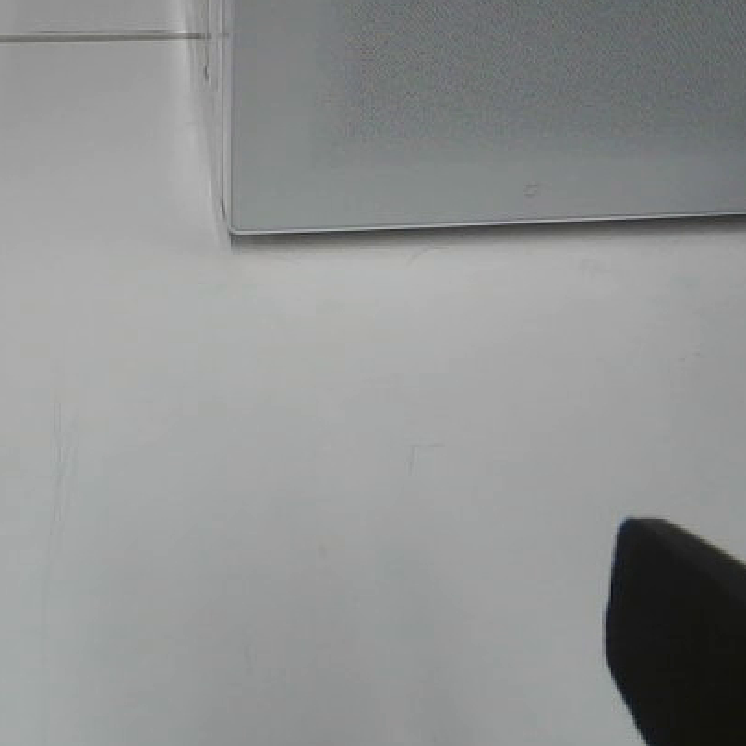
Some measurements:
**Question:** Would the hand remain short of the white microwave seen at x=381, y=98 following a 20 centimeters forward move along its axis?
**Answer:** yep

**Question:** The white microwave is on the left or the right of the end effector?
**Answer:** Going by the photo, right.

**Question:** vertical gripper-frame offset to the white microwave?
**Answer:** Jog 3.9 centimeters up.

